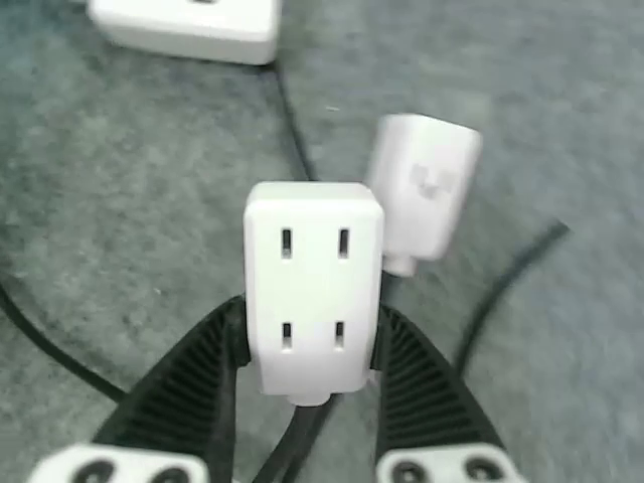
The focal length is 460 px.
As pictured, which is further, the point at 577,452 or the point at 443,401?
the point at 577,452

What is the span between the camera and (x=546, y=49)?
0.204 meters

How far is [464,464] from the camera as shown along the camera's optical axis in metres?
0.076

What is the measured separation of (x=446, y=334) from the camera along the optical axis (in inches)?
8.27

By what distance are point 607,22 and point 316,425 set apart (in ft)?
0.741

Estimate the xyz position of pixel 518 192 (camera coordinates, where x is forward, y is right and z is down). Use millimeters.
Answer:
(210, 92, -20)

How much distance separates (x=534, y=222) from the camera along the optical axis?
0.704 feet

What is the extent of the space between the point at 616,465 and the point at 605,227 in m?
0.135

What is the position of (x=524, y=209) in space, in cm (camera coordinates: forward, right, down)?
(21.2, 9.6, -1.2)

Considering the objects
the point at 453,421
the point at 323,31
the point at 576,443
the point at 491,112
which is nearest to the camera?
the point at 453,421

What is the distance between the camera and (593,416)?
0.791 ft

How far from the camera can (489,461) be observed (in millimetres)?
76

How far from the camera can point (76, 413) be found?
0.171 metres

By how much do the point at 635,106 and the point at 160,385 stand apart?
0.804 feet

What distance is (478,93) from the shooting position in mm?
198

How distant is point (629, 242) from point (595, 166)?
4.5 cm

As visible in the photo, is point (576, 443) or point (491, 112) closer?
point (491, 112)

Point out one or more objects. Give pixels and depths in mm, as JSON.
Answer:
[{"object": "glossy white four-slot outlet block", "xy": [313, 273], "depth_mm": 109}]
